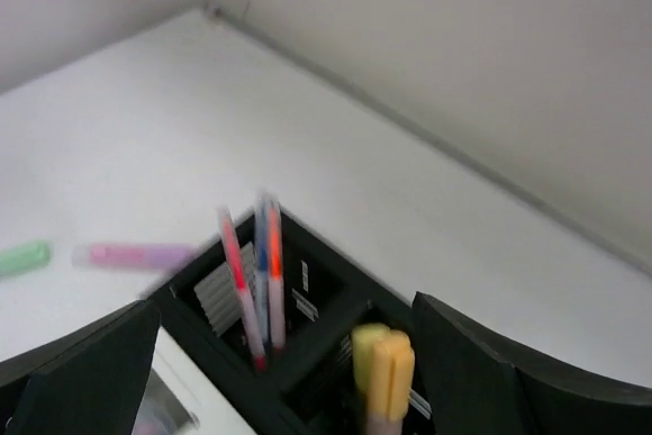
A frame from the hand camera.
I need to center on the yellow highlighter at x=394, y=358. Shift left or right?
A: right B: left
A: right
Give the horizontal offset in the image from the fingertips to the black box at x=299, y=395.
0.5cm to the right.
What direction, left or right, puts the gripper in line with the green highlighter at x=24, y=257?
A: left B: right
A: left
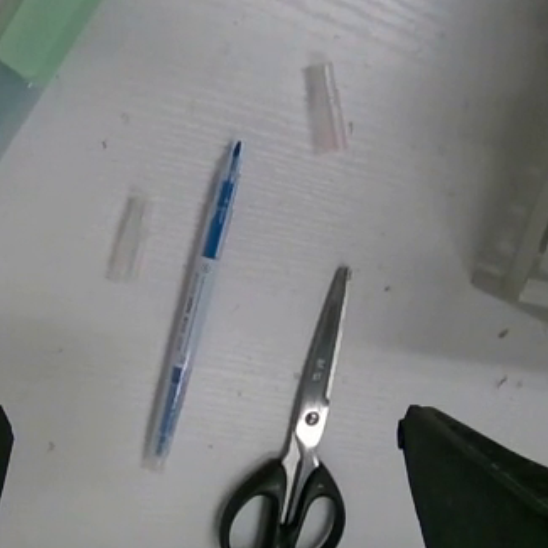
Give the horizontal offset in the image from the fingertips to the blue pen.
0.7cm to the left.
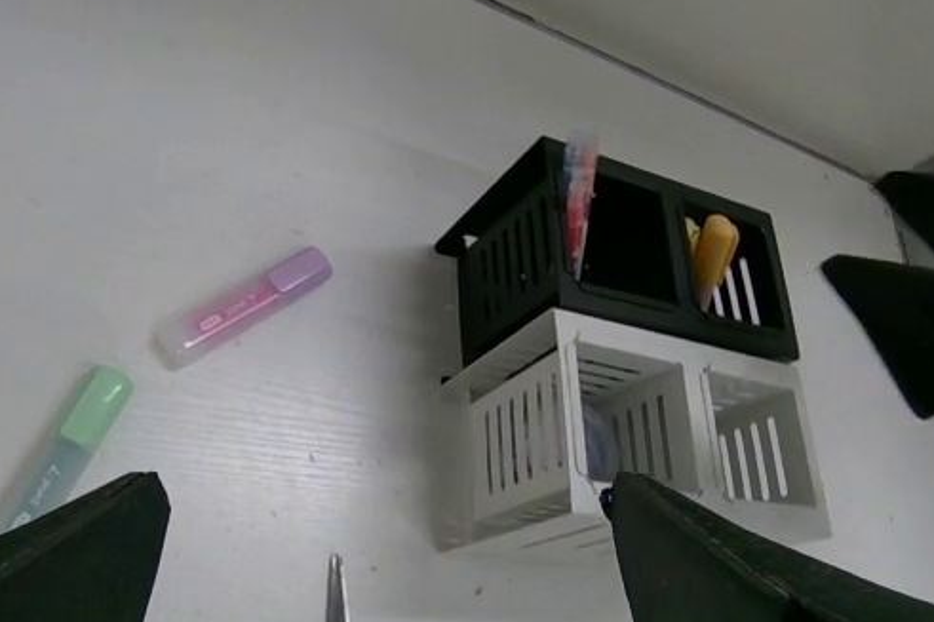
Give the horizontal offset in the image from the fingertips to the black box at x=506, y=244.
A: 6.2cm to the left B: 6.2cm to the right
B: 6.2cm to the right
